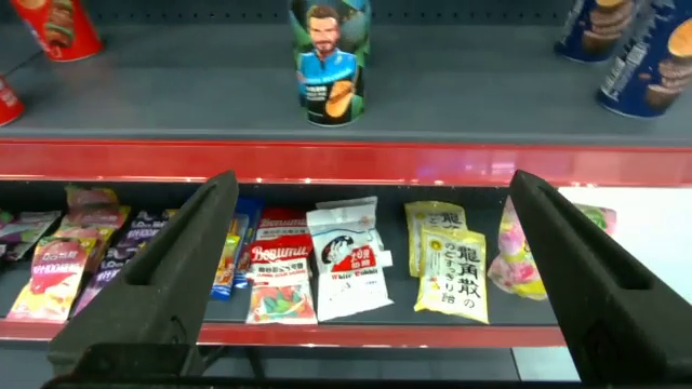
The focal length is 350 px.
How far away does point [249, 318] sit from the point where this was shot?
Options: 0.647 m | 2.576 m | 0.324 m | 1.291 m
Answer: 0.647 m
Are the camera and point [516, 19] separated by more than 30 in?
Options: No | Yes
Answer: No
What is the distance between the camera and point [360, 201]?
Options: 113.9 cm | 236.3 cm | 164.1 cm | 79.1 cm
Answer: 79.1 cm
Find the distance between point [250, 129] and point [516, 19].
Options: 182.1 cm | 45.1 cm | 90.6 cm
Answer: 45.1 cm
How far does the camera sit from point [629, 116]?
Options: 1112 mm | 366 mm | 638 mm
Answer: 366 mm
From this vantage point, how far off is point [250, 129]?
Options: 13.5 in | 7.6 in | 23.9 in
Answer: 13.5 in
